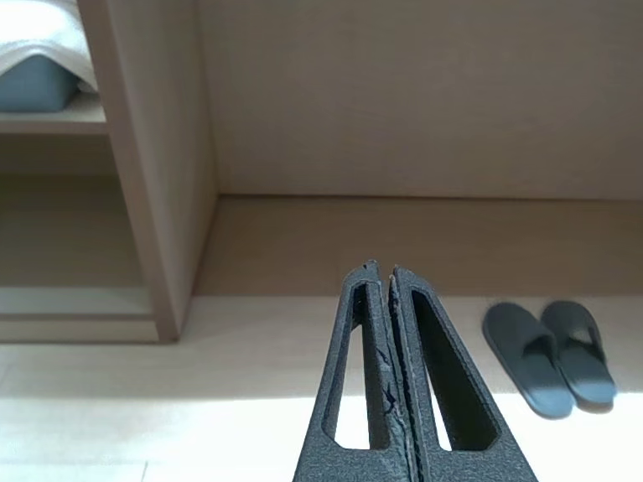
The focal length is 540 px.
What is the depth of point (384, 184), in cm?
138.5
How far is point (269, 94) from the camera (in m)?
1.229
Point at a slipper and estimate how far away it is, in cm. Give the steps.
Location: (521, 340)
Endpoints: (509, 374), (556, 344)
Size in the image = sqrt((556 - 509)^2 + (374 - 344)^2) = 56 px
Real size ≈ 10.4 cm
Depth = focal length * real size / size in the image = 540 * 10.4 / 56 = 100.3 cm
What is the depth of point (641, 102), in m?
1.264
